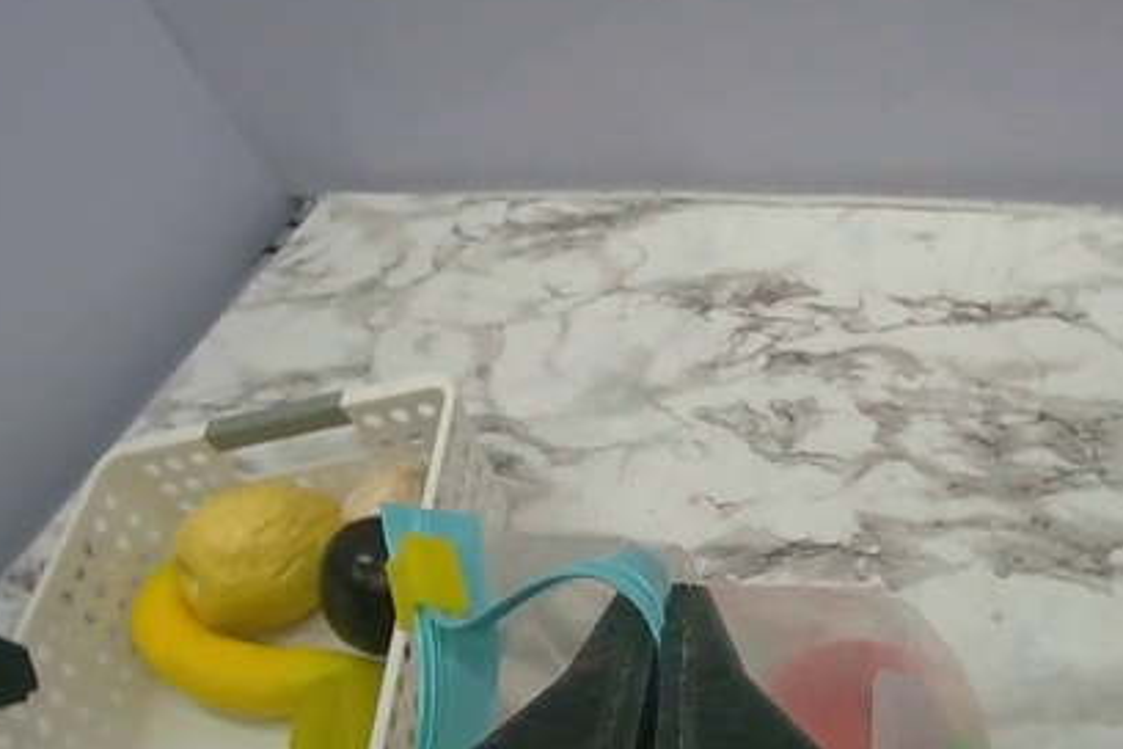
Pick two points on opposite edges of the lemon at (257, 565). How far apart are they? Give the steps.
Real size ≈ 7.4 cm
Edge pixels: (257, 483), (257, 634)
Size in pixels = 634 - 483 = 151 px
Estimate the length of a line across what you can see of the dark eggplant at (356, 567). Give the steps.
Real size ≈ 5.7 cm
Edge pixels: (356, 521), (356, 648)
Size in pixels = 648 - 521 = 127 px
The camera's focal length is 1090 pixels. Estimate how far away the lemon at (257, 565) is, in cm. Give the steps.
Distance from the camera = focal length * real size / size in pixels = 1090 * 7.4 / 151 = 53.4 cm
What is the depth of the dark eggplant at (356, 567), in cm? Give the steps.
Distance from the camera = focal length * real size / size in pixels = 1090 * 5.7 / 127 = 48.9 cm
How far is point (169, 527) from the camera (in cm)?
57.4
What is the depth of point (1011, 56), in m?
0.54
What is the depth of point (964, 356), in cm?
54.1
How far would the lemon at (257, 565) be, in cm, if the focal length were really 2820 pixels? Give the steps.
Distance from the camera = focal length * real size / size in pixels = 2820 * 7.4 / 151 = 138.2 cm
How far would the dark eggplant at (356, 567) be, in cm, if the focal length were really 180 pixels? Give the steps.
Distance from the camera = focal length * real size / size in pixels = 180 * 5.7 / 127 = 8.1 cm
